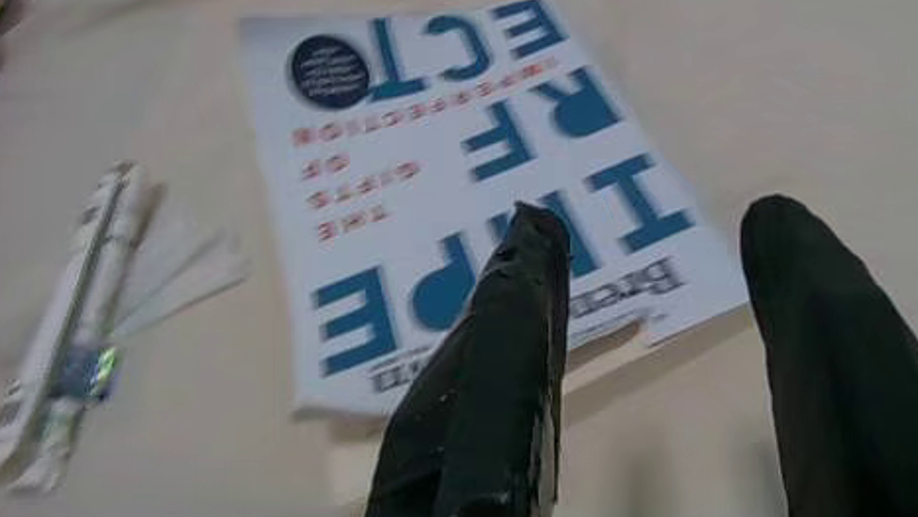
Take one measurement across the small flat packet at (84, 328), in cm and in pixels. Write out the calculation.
Actual span ≈ 14.6 cm
Endpoints: (14, 493), (146, 186)
Apparent span = √((146 - 14)² + (493 - 186)²) = 334 px
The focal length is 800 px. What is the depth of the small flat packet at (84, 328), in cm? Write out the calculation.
Distance = focal length × actual span / apparent span = 800 × 14.6 / 334 = 35.0 cm
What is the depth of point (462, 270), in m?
0.278
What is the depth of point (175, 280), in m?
0.350
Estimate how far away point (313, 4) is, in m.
0.479
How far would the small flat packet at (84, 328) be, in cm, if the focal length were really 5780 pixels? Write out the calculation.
Distance = focal length × actual span / apparent span = 5780 × 14.6 / 334 = 252.7 cm
